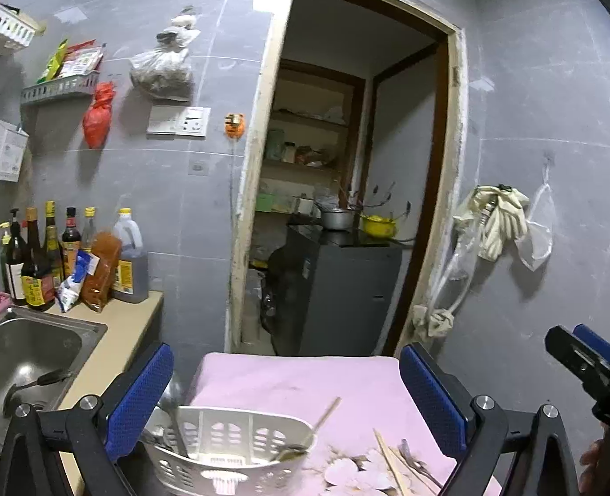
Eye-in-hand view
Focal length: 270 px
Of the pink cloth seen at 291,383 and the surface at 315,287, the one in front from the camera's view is the pink cloth seen at 291,383.
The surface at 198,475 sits 19 centimeters from the camera.
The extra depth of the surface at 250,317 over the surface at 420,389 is 171 centimeters.
